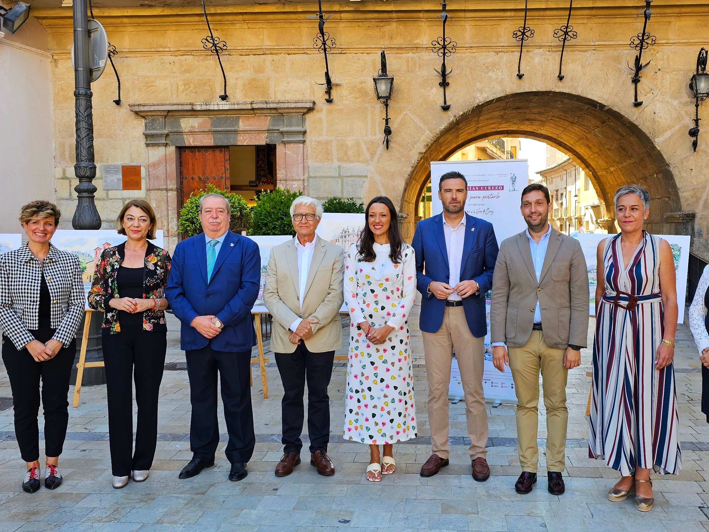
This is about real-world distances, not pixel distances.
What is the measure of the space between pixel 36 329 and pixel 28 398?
1.44 ft

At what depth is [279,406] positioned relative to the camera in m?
6.01

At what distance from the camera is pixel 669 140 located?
1103cm

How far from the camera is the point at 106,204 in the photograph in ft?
40.9

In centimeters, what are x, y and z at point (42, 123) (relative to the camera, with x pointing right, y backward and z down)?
(-611, -1281, -281)

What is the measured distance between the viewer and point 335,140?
1186cm

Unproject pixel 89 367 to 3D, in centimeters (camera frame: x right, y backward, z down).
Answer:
(-261, -649, 100)

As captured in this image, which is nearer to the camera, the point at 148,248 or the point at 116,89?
the point at 148,248

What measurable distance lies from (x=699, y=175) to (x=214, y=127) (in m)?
9.06

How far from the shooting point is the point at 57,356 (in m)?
4.19

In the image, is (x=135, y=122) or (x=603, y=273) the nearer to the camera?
(x=603, y=273)

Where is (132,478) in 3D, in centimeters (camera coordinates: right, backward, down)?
(-145, -431, 140)

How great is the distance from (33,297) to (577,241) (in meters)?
3.45

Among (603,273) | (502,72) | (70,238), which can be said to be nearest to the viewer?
(603,273)

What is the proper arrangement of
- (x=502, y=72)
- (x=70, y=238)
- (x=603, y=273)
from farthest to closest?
(x=502, y=72)
(x=70, y=238)
(x=603, y=273)

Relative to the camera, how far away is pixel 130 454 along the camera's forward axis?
13.9ft

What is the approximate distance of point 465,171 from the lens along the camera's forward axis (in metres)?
5.70

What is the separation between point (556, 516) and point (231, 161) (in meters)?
15.2

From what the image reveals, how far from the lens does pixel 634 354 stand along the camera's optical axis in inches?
141

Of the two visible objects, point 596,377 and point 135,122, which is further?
point 135,122

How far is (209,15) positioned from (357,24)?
278 cm

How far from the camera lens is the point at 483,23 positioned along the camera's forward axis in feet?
37.2

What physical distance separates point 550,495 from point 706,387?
1.13m
